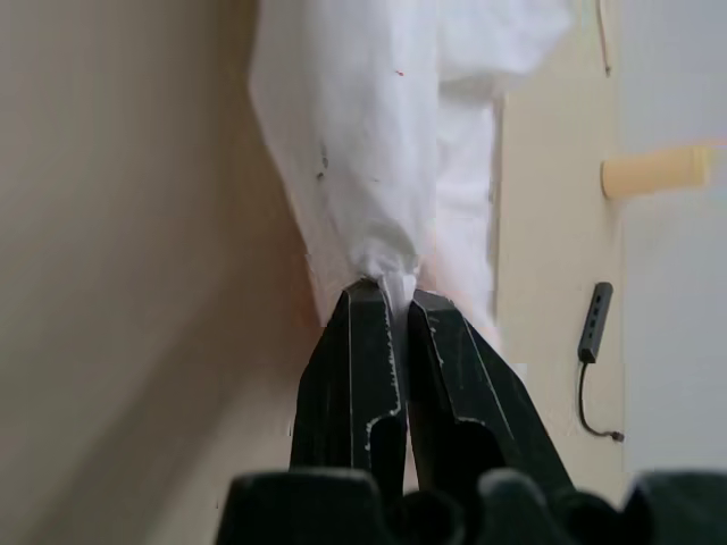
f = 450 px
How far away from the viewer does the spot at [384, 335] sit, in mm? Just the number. 71
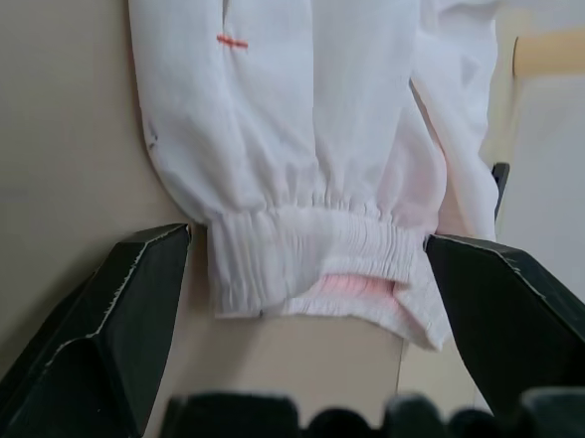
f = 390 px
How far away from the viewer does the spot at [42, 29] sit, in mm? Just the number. 68
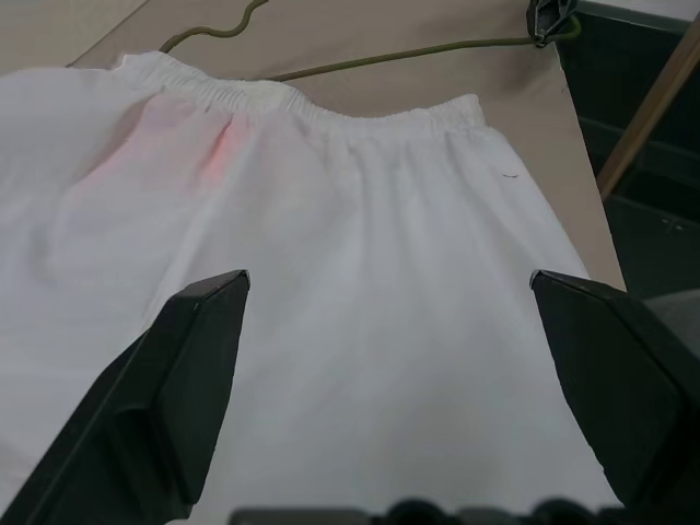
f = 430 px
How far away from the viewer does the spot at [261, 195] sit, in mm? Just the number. 233
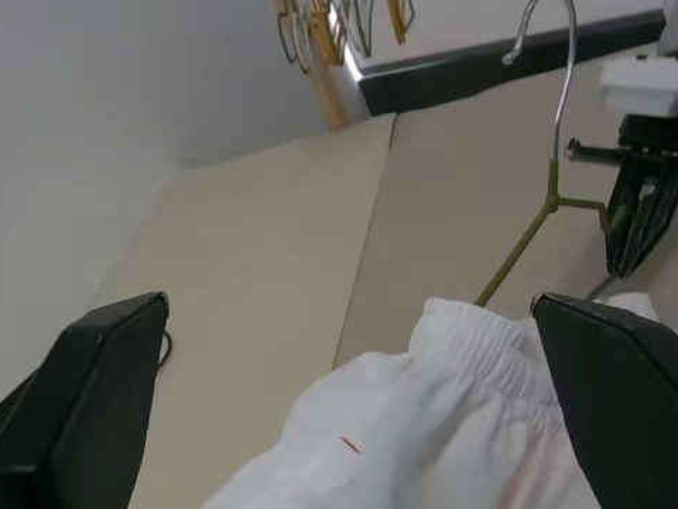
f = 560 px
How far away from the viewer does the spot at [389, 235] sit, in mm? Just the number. 602
